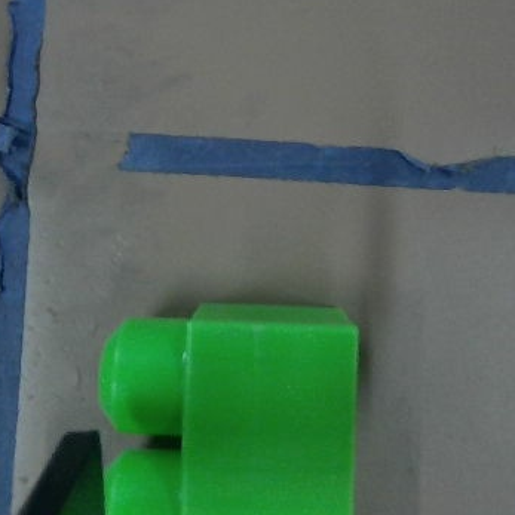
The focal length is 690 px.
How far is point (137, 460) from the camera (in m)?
0.16
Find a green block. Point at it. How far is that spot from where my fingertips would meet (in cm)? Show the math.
Where the fingertips would meet: pixel (307, 444), depth ≈ 16.0 cm
Green block: pixel (251, 382), depth ≈ 14.9 cm
Ahead = object depth − fingertip depth = 14.9 − 16.0 = -1.1 cm
Right of the fingertips ≈ -1.3 cm
Down from the fingertips ≈ -1.7 cm
Straight-line distance = √(ahead² + right² + down²) = √((-1.1)² + (-1.3)² + (-1.7)²) = 2.4 cm
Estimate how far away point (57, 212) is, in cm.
18.2
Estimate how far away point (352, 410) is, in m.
0.15
